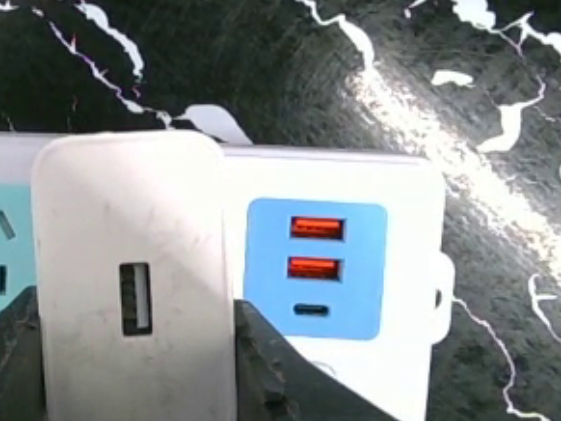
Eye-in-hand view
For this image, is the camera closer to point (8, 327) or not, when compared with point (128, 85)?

Yes.

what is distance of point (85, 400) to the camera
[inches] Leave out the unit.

4.6

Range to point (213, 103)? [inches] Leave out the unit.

8.3

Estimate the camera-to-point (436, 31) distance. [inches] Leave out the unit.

8.5

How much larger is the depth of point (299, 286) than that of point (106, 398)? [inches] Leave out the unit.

2.7

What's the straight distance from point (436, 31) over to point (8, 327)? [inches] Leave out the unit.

5.8

